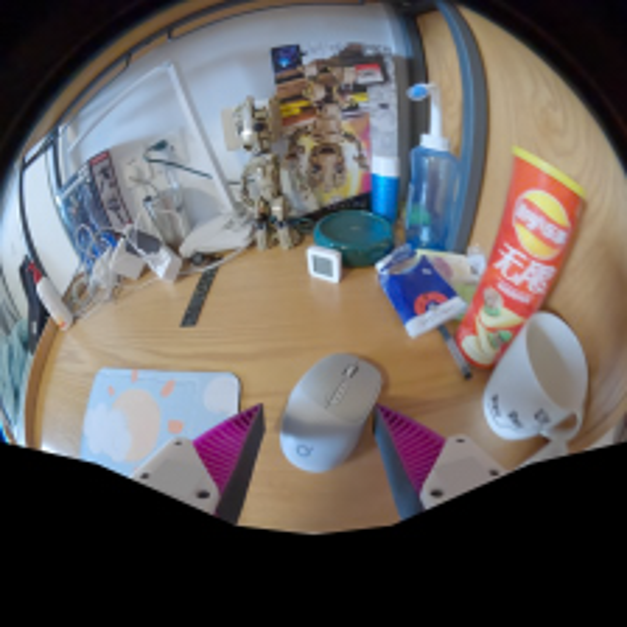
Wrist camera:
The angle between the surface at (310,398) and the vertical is 87 deg.
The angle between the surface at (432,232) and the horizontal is 85 deg.
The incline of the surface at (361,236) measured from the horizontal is 1 deg.
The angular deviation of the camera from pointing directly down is 42 deg.
